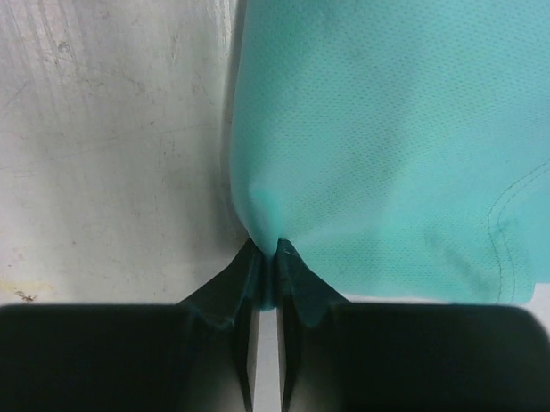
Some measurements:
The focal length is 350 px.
Would you say point (546, 243) or point (478, 12) is farther from the camera? Tell me briefly. Probably point (546, 243).
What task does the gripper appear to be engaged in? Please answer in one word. Folding
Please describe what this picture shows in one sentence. A black two-fingered gripper is pinching the edge of a turquoise piece of fabric that lies on a scuffed, light grey surface.
how far away is the cloth seen at (384, 124) from the camera in this shot
A rough figure will do. Tell me briefly. It's roughly 12 cm from the lens.
Work out how far the cloth seen at (384, 124) is from point (546, 243). A rough figure will do. Tell me briefly. I'd say 11 cm.
Depth-wise, point (480, 294) or point (260, 157): which comes first? Tell me briefly. That's point (260, 157).
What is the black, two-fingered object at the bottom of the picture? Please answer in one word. Gripper
